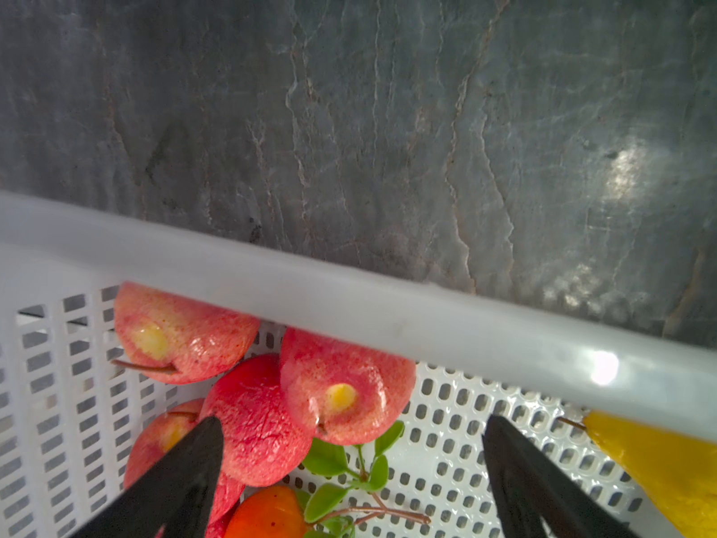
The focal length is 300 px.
The spot at pixel column 338, row 45 lies at roughly 13.9 centimetres from the camera.
The spot at pixel column 178, row 342 has a depth from the camera of 12.7 centimetres.
Along the camera's viewing axis, the spot at pixel column 300, row 229 is 16.6 centimetres out.
The spot at pixel column 352, row 424 is at a depth of 12.2 centimetres.
Relative to the camera, the spot at pixel column 428, row 479 sits at a depth of 18.6 centimetres.
From where the picture was taken, the spot at pixel column 668, row 85 is about 11.9 centimetres away.
